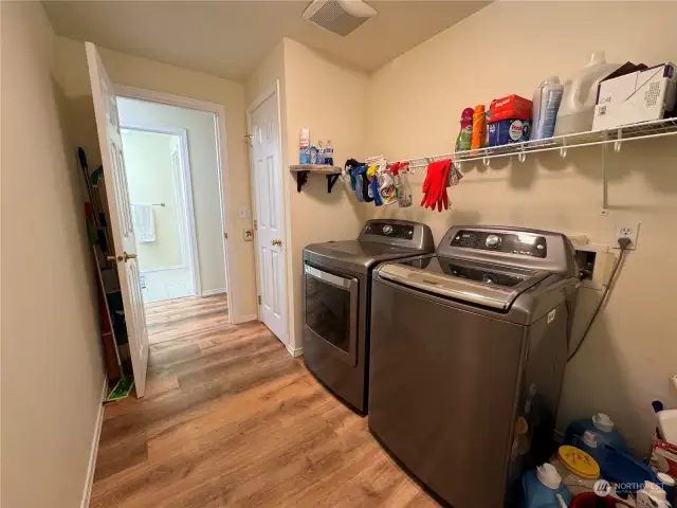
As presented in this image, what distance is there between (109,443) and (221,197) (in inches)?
77.4

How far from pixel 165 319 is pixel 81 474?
81.0 inches

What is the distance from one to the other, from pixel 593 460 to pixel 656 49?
5.29 ft

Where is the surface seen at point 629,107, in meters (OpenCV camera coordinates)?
(0.98, -0.49, 0.95)

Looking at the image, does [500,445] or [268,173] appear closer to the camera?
[500,445]

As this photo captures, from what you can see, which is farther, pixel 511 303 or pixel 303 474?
pixel 303 474

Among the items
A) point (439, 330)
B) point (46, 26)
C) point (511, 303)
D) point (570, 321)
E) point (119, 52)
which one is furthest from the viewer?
point (119, 52)

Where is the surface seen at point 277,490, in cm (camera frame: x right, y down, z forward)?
(-27, 104, 124)

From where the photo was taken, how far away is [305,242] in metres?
2.17

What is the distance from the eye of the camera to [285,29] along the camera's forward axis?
1.81 metres

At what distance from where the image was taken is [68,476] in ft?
3.36

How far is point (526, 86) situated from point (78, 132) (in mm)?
2855

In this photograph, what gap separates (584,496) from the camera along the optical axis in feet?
3.20

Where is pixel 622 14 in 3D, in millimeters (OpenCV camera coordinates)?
(1171, -988, 1159)

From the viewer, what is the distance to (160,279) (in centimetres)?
453

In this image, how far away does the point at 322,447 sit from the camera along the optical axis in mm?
1450

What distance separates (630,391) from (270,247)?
7.75ft

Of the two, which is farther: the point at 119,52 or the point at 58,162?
the point at 119,52

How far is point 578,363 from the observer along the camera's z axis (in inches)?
54.1

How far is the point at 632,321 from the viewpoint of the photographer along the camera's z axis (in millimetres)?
1212

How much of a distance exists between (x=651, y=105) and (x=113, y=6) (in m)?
2.55

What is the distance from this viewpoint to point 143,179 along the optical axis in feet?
15.2

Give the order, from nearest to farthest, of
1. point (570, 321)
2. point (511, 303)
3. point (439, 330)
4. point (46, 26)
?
point (511, 303) → point (439, 330) → point (570, 321) → point (46, 26)
